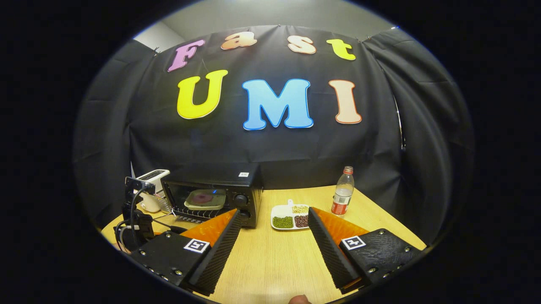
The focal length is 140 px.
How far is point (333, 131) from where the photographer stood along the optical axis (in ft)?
2.191

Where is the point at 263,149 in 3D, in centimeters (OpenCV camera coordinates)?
(-3.8, -3.5, 68.2)

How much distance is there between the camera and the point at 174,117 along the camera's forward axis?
0.641m

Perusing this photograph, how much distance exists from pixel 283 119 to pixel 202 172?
1.533 ft

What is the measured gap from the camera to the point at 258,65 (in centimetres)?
60.5

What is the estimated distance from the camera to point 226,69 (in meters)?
0.606

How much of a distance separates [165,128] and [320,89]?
3.170ft

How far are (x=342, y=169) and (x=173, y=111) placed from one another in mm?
1086

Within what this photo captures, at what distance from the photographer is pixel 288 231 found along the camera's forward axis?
14.81 inches

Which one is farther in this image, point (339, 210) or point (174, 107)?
point (174, 107)

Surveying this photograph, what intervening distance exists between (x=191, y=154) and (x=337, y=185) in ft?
2.428

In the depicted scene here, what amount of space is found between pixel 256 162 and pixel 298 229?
425 millimetres

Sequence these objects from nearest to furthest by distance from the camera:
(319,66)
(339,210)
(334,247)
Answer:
(334,247)
(339,210)
(319,66)

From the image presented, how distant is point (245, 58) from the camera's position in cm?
59.8

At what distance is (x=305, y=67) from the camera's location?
0.609 m

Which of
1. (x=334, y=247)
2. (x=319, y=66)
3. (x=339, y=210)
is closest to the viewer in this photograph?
(x=334, y=247)

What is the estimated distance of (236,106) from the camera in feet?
2.111

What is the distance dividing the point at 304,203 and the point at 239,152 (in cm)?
42.8

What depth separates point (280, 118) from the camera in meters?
0.649

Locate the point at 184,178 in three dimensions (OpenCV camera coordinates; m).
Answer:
(-0.309, 0.093, 0.405)

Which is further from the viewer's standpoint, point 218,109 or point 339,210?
point 218,109

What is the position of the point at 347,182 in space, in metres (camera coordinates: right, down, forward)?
(0.240, 0.098, 0.376)

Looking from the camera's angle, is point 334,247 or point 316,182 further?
point 316,182
